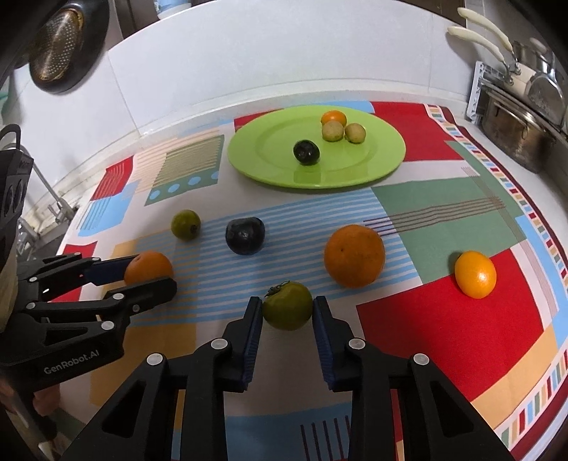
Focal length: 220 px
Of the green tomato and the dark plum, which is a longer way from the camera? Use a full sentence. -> For the green tomato versus the dark plum, the deeper object is the dark plum.
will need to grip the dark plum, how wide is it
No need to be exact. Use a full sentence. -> The width of the dark plum is 0.03 m.
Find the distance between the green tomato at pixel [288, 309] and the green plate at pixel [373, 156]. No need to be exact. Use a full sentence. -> Going straight from the green tomato to the green plate covers 0.19 m.
